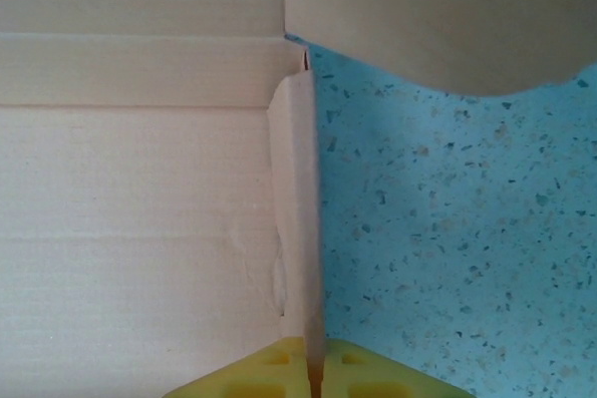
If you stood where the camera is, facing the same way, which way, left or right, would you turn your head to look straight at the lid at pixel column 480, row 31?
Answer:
right
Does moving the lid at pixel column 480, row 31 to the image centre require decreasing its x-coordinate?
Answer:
yes
